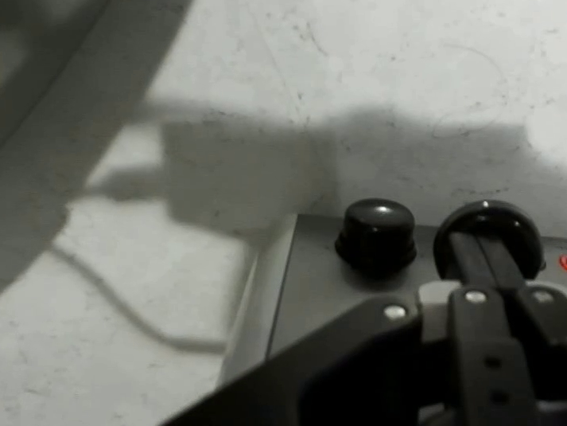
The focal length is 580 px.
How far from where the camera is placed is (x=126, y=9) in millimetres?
230

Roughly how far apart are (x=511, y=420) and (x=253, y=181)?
0.19 m

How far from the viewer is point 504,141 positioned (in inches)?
9.23

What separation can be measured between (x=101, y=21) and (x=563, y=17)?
17.6 cm

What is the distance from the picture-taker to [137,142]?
0.26 metres

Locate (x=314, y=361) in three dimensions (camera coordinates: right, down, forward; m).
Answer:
(0.006, 0.026, 0.104)

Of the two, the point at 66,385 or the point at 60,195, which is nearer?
the point at 60,195

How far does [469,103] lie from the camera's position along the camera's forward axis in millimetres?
229

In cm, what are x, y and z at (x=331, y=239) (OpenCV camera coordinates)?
(1.8, 1.0, 21.8)

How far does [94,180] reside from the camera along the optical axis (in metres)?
0.27

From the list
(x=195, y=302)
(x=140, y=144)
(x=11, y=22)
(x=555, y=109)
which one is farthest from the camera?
(x=195, y=302)

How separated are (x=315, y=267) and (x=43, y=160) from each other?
13.4 cm

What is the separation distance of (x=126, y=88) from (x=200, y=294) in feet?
0.33

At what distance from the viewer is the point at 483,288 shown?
0.13 metres

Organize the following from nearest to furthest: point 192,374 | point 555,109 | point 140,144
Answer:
point 555,109 < point 140,144 < point 192,374

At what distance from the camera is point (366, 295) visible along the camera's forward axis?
0.622 feet

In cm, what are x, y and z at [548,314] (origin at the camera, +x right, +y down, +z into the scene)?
(5.5, 2.1, 11.5)

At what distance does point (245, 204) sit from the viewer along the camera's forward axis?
0.862 ft

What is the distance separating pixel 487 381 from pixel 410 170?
165mm

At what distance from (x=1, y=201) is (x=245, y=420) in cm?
22.1

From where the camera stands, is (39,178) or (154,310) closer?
(39,178)

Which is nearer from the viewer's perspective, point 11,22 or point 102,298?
point 11,22

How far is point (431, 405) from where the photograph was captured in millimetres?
127
